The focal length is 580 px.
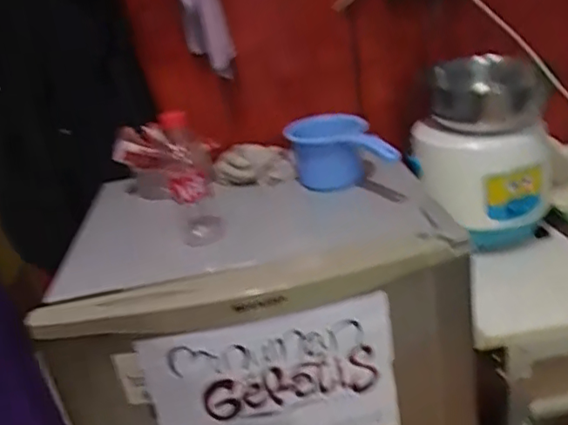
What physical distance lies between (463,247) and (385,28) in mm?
556

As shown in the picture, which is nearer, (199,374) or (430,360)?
(199,374)

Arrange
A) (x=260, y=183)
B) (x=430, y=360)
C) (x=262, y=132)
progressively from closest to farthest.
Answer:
(x=430, y=360)
(x=260, y=183)
(x=262, y=132)

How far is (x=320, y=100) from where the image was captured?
121.5 cm

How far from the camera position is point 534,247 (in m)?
1.009

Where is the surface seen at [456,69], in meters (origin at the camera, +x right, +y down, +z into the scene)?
(0.308, -0.256, 1.036)

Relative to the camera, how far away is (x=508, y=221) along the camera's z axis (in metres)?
0.964

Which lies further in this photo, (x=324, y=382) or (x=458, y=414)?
(x=458, y=414)

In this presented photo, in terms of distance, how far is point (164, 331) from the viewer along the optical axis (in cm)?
65.0

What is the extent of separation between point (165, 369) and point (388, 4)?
0.736m

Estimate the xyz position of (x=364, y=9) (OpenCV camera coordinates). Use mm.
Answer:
(145, -365, 1043)

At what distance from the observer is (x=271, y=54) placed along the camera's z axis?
3.474 ft

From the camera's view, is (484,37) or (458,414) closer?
(458,414)

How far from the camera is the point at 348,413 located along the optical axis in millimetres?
726

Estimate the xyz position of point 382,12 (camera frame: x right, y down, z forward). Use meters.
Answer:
(0.179, -0.362, 1.053)

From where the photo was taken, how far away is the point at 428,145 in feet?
3.151

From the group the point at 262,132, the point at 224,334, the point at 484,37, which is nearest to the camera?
the point at 224,334

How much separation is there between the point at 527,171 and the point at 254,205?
438 millimetres

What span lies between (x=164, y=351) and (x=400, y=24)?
2.386 feet

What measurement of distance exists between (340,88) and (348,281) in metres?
0.670

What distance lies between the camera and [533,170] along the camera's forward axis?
3.051 ft

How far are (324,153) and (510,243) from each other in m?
0.381

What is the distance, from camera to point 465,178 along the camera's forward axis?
947mm
